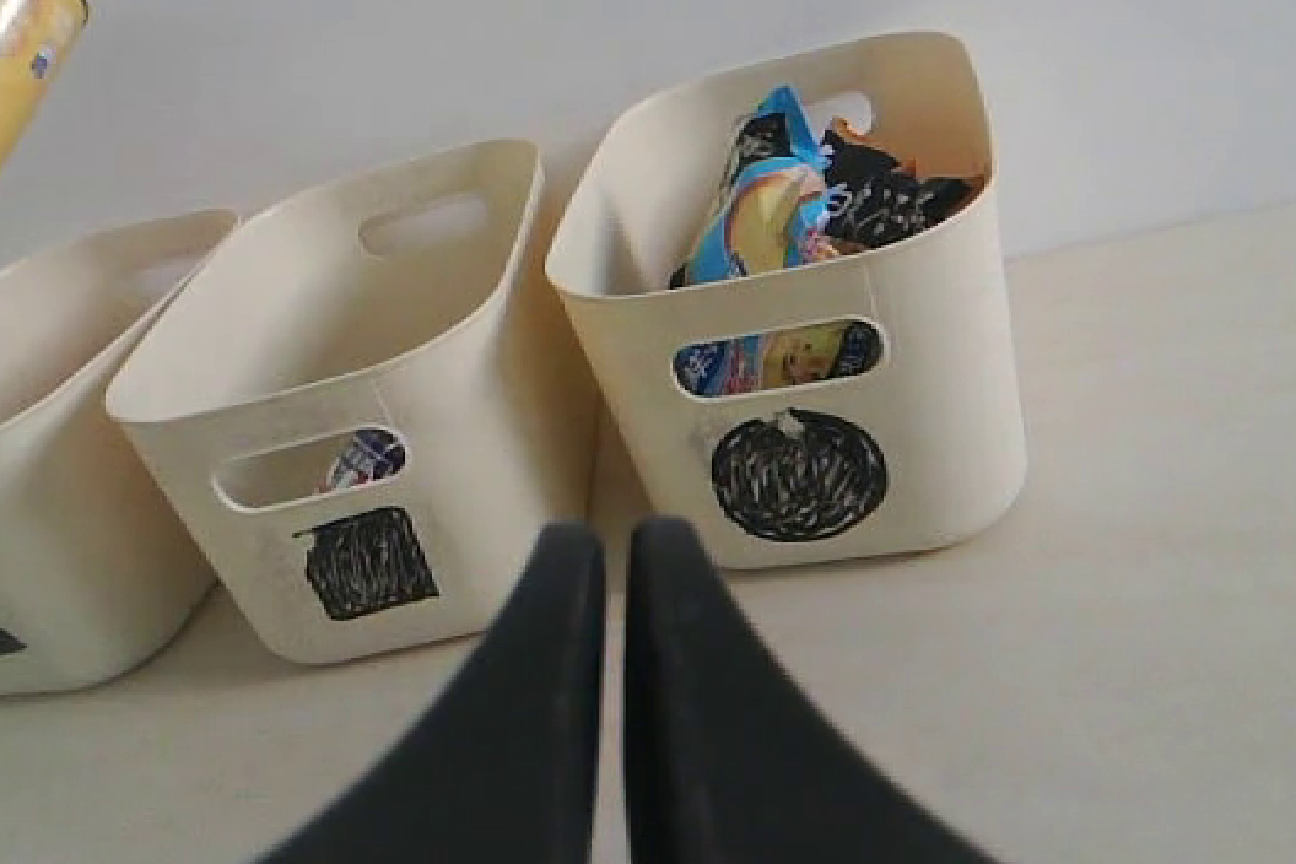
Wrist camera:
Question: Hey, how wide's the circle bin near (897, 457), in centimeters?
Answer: 15.8

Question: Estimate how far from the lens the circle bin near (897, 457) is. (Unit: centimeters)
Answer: 46.2

